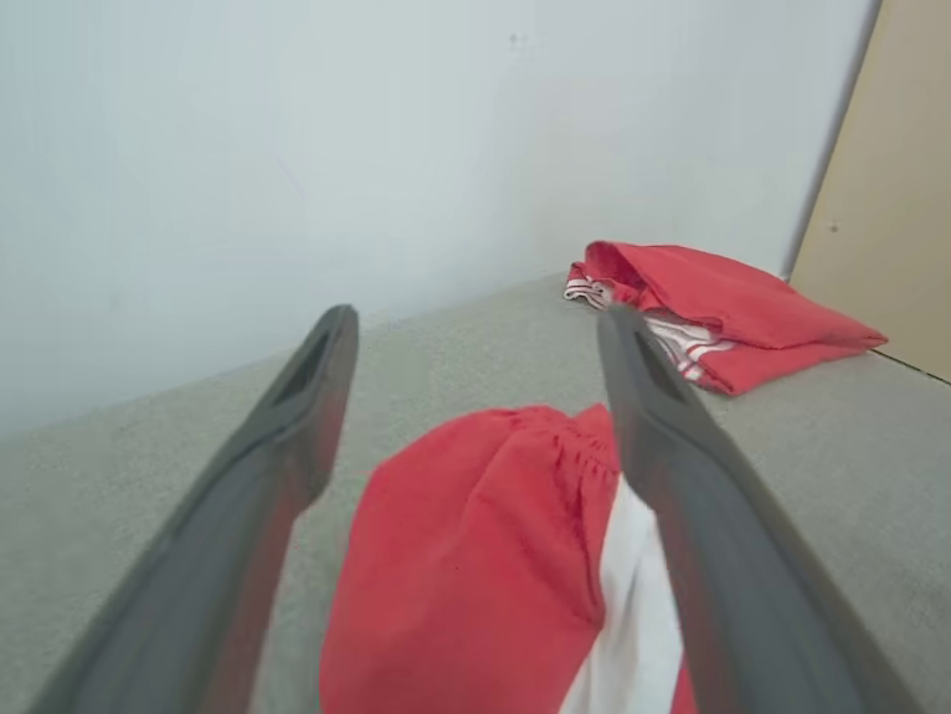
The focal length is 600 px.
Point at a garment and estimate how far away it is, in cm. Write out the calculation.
Pixel: (746, 333)
Edge pixels: (580, 261), (813, 364)
Apparent size = √((813 − 580)² + (364 − 261)²) = 255 px
Physical size ≈ 20.1 cm
Depth = focal length × physical size ÷ apparent size = 600 × 20.1 ÷ 255 = 47.3 cm
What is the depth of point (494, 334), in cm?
46.0
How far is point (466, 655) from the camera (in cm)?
16.8
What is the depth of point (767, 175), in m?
1.049
